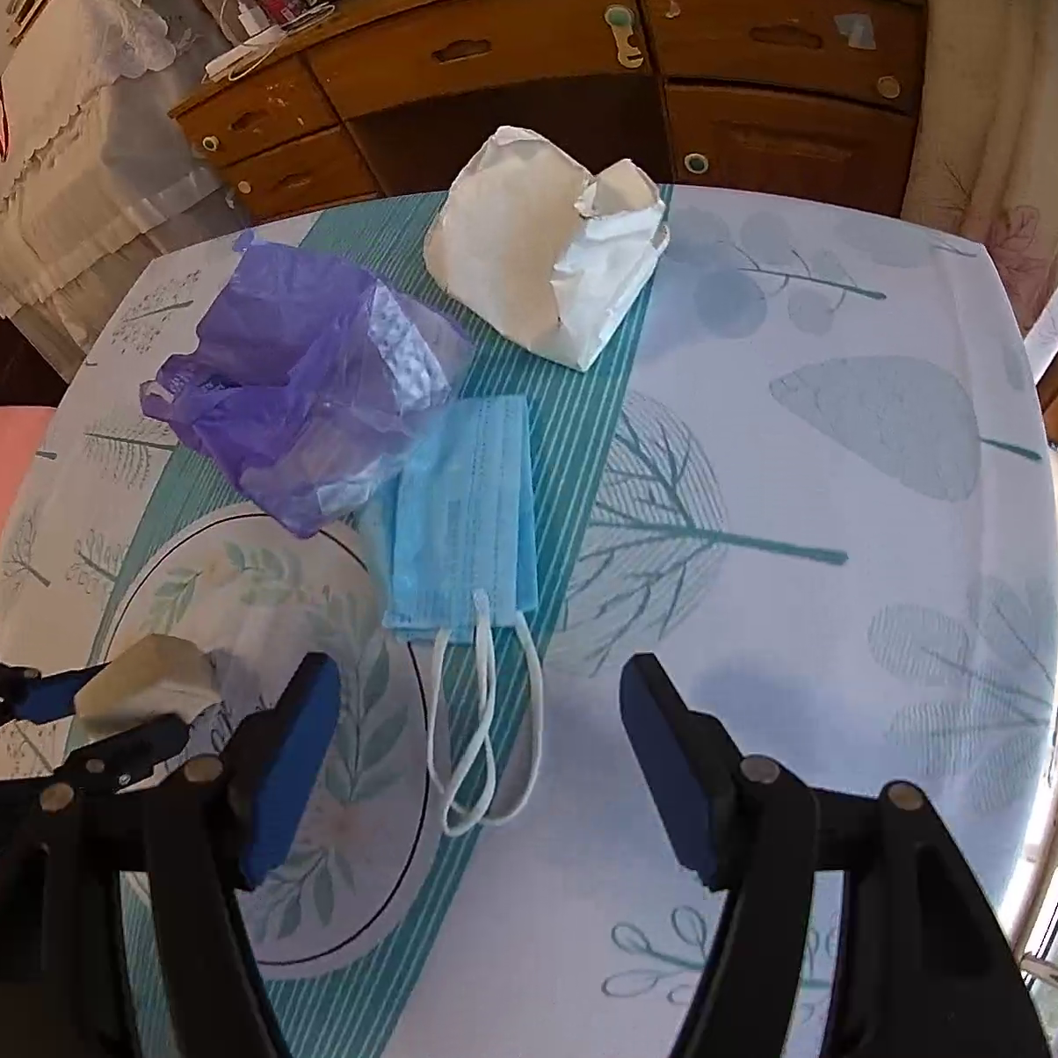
### How wide do my fingers need to spread to hold the light blue pleated face mask?
About 43 mm

### Tell me the distance from the viewpoint to the white paper bag.
About 162 mm

